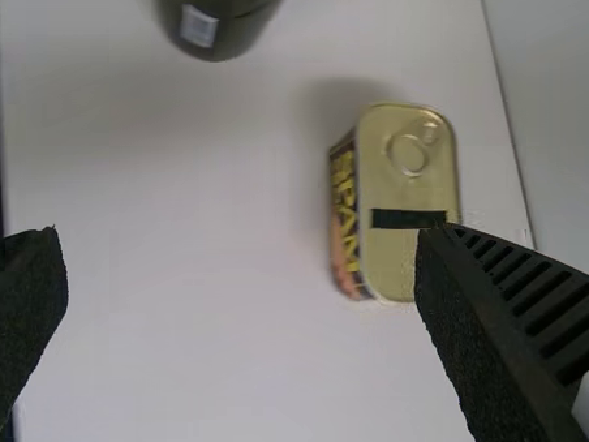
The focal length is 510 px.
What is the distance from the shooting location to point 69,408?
0.782 feet

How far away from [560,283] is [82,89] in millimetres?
248

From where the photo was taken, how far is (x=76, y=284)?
0.813 feet

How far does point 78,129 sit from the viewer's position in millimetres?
260

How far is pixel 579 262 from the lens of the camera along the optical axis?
0.297 metres

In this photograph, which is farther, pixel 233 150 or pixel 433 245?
pixel 233 150

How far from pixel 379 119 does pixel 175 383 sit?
166 mm

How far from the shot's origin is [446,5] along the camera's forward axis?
335 millimetres

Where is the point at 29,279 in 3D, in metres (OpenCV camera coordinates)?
(-0.051, 0.011, 0.096)

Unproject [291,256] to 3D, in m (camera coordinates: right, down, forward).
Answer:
(-0.002, 0.019, 0.280)

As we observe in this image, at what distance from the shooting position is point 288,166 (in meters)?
0.288

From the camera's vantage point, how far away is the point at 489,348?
0.260ft

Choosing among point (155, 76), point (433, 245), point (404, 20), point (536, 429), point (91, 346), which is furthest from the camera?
point (404, 20)

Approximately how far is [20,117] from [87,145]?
0.118 feet

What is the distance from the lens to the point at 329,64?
305 millimetres

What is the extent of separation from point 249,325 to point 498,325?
7.79 inches

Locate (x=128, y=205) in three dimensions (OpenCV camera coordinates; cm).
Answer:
(-8.6, -0.8, 26.1)

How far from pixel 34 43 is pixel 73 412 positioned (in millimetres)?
188

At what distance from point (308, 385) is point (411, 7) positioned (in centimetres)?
24.1

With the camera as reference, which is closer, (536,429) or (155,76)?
(536,429)

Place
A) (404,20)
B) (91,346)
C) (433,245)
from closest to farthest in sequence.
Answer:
1. (433,245)
2. (91,346)
3. (404,20)

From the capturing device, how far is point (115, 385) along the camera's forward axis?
0.805 ft

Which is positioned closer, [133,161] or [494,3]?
[133,161]
